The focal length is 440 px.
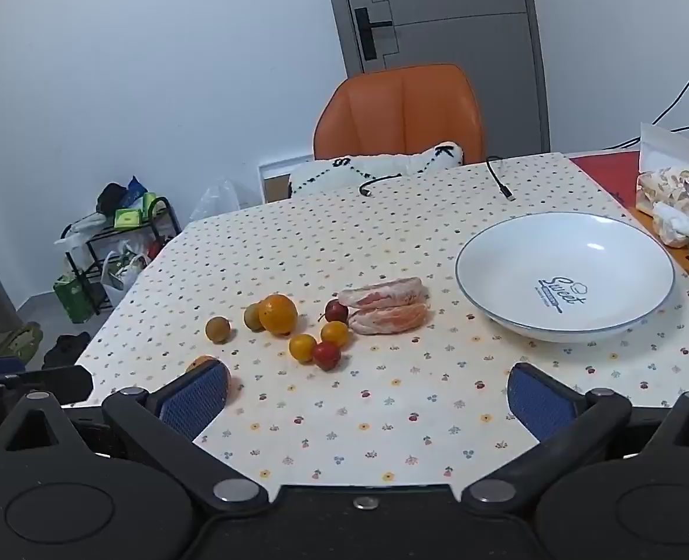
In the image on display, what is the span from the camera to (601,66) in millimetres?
1177

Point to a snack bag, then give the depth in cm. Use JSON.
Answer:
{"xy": [682, 196], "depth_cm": 39.7}

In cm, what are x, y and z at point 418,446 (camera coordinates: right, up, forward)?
(5.0, -11.6, 28.6)

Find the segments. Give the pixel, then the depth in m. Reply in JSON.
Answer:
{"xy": [388, 314], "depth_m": 0.390}

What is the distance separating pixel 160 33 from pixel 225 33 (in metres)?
0.325

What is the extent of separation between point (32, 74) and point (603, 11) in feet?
8.639

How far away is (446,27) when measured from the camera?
5.364 feet

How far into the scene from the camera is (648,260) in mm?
344

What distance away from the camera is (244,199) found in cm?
191.7

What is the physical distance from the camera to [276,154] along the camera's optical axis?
1.968m

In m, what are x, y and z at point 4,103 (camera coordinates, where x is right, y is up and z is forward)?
(-1.962, 0.965, 1.783)

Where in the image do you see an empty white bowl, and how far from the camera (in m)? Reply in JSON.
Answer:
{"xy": [500, 272], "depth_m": 0.420}

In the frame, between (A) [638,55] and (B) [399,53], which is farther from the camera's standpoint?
(B) [399,53]

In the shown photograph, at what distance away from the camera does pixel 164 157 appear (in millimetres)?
1975

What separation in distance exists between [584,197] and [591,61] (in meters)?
1.093

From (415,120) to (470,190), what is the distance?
54.5 cm

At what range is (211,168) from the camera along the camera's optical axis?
6.582 feet

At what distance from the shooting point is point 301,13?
1634mm

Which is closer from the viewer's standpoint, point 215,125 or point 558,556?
point 558,556

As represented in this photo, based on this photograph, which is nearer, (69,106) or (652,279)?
(652,279)
